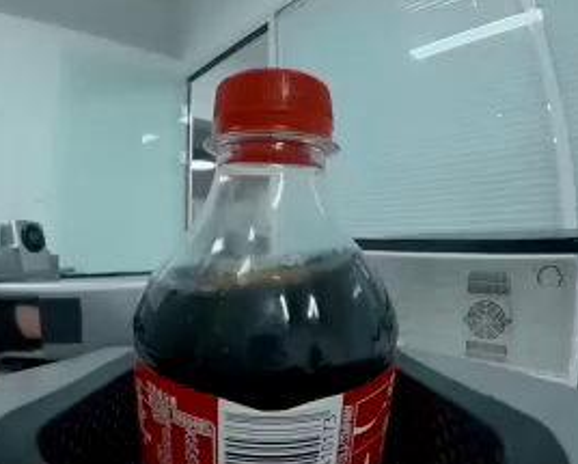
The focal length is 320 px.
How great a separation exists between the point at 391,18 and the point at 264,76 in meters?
1.272

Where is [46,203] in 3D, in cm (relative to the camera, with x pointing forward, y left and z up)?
(153.2, 133.8, 12.3)

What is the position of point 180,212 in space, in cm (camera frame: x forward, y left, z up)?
(203.1, 70.1, 11.6)

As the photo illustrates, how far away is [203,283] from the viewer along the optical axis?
0.245 ft

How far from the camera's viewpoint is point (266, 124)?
0.079 meters

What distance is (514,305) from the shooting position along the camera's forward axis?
580 mm

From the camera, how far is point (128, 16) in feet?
5.836

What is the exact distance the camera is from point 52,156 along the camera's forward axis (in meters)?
1.542

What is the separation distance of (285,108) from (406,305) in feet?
2.500

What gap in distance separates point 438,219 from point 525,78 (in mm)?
488

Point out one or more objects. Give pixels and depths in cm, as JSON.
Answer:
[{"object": "drink bottle", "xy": [266, 324], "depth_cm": 7.0}]

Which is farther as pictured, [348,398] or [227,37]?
[227,37]

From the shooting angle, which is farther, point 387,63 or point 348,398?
point 387,63

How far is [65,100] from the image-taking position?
5.145 feet

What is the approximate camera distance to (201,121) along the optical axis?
6.778 feet

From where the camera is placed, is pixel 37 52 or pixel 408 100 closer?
pixel 408 100

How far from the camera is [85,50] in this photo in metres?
1.618

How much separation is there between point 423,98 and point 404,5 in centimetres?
37.6
